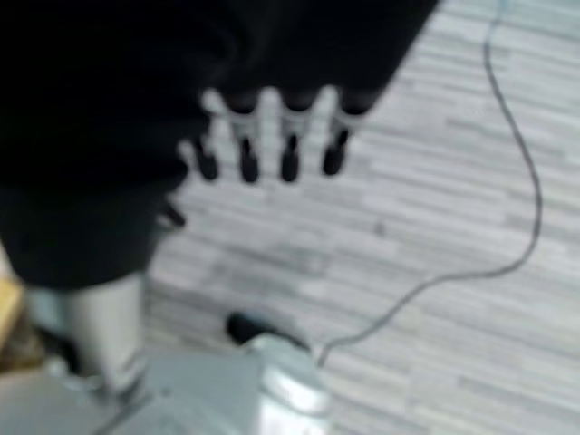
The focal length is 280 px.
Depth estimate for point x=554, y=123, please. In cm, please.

72.5 cm.

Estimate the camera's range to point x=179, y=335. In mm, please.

602 mm.

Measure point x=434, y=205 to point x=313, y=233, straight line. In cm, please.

29.0 cm.

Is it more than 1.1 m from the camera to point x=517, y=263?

No.

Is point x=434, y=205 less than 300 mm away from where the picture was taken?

No.

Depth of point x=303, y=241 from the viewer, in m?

0.652 m.

